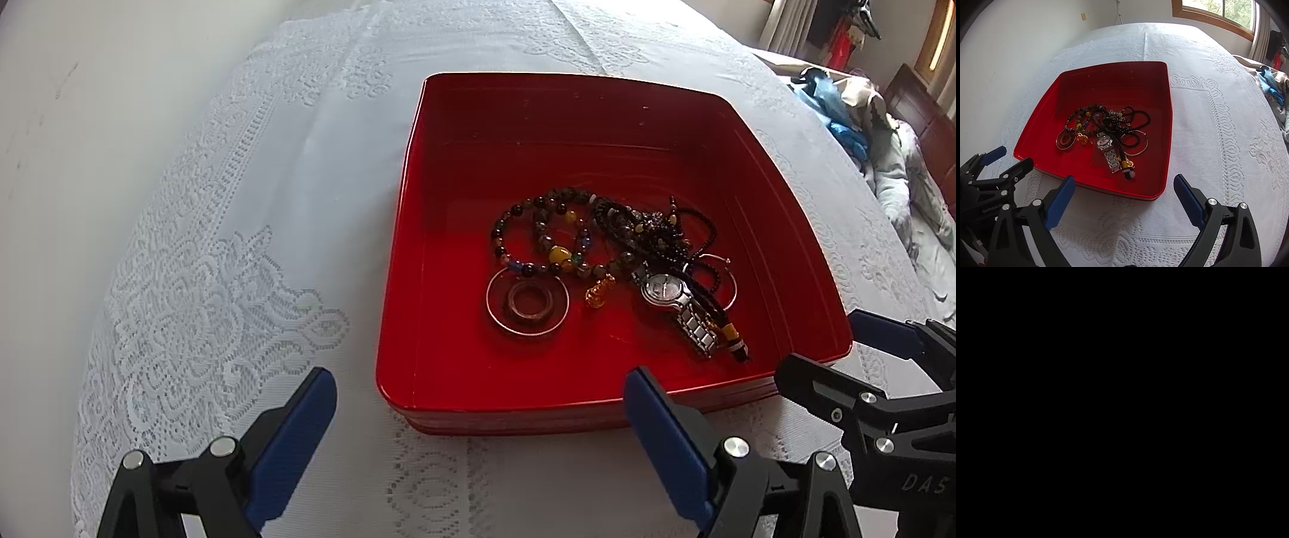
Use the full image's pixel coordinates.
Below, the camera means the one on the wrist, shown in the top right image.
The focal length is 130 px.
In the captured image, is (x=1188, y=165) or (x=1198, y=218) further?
(x=1188, y=165)

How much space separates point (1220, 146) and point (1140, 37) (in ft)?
1.916

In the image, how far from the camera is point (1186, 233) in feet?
0.388

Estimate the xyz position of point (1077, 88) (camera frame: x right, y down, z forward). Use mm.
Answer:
(-119, -115, 293)

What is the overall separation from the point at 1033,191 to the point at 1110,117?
0.218m

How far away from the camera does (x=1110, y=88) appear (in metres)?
0.284

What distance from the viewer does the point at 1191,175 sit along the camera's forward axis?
161 millimetres

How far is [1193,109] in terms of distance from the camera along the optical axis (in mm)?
219

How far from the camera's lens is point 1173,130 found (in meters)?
0.204

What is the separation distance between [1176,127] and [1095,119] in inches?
5.94

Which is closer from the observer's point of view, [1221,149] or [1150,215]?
[1150,215]

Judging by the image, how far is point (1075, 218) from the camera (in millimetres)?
155

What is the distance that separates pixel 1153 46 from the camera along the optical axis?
39.9 cm

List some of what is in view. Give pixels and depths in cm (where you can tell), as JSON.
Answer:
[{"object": "silver watch", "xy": [1108, 148], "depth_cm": 19.4}, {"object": "thin bangle", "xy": [1141, 143]}, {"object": "round ring pendant", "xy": [1065, 141]}, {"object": "red tray", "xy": [1116, 81], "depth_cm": 26.7}, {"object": "coloured bead bracelet", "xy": [1082, 118]}, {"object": "gold charm", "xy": [1082, 139], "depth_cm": 21.6}]

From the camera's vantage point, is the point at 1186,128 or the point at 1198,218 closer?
the point at 1198,218

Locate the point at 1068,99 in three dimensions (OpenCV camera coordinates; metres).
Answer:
(-0.144, -0.090, 0.298)

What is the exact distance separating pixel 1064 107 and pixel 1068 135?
9.5 cm

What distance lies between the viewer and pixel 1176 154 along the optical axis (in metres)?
0.182
